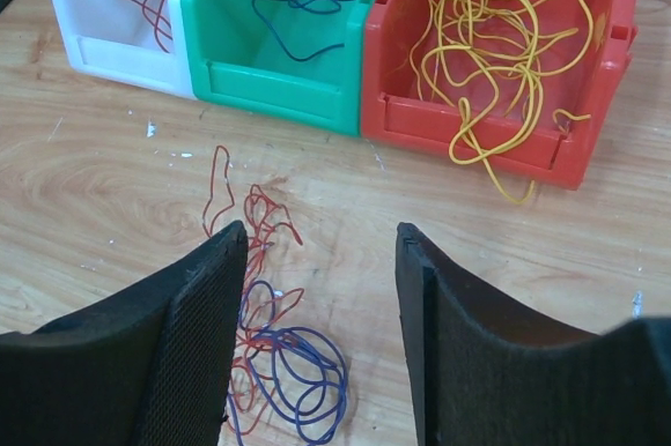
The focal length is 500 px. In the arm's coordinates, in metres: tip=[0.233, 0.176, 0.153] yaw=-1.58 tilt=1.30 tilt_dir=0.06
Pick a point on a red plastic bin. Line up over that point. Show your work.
Red plastic bin: pixel (403, 121)
Going straight down, the gripper lands at: (402, 310)
Offset right in the image: about 0.012 m
Offset up in the image: about 0.094 m
Image right, in the arm's axes = (cos(yaw), sin(yaw)) = (cos(-1.58), sin(-1.58)) = (-0.009, -1.000)
Image up, in the arm's axes = (-sin(yaw), cos(yaw)) = (1.000, -0.009)
Move = offset right * image right + offset up * image up = 0.012 * (-0.009, -1.000) + 0.094 * (1.000, -0.009) = (0.094, -0.013) m
New position = tip + move = (0.233, 0.176) + (0.094, -0.013) = (0.327, 0.163) m
Distance to move = sqrt(0.094^2 + (-0.013)^2) = 0.095 m
Lined up before the move (within 0.02 m)? 0.095 >= 0.02, so no
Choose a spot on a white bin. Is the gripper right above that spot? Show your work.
White bin: pixel (113, 50)
Going straight down, the gripper lands at: (402, 310)
Offset right in the image: about -0.189 m
Offset up in the image: about 0.181 m
Image right, in the arm's axes = (cos(yaw), sin(yaw)) = (cos(-1.58), sin(-1.58)) = (-0.009, -1.000)
Image up, in the arm's axes = (-sin(yaw), cos(yaw)) = (1.000, -0.009)
Move = offset right * image right + offset up * image up = -0.189 * (-0.009, -1.000) + 0.181 * (1.000, -0.009) = (0.183, 0.187) m
New position = tip + move = (0.233, 0.176) + (0.183, 0.187) = (0.416, 0.363) m
Distance to move = sqrt(0.183^2 + 0.187^2) = 0.262 m
Lined up (within 0.02 m)? 0.262 >= 0.02, so no
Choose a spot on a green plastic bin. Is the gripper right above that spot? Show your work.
Green plastic bin: pixel (246, 76)
Going straight down, the gripper lands at: (402, 310)
Offset right in the image: about -0.082 m
Offset up in the image: about 0.138 m
Image right, in the arm's axes = (cos(yaw), sin(yaw)) = (cos(-1.58), sin(-1.58)) = (-0.009, -1.000)
Image up, in the arm's axes = (-sin(yaw), cos(yaw)) = (1.000, -0.009)
Move = offset right * image right + offset up * image up = -0.082 * (-0.009, -1.000) + 0.138 * (1.000, -0.009) = (0.139, 0.081) m
New position = tip + move = (0.233, 0.176) + (0.139, 0.081) = (0.372, 0.257) m
Distance to move = sqrt(0.139^2 + 0.081^2) = 0.161 m
Lined up (within 0.02 m)? 0.161 >= 0.02, so no
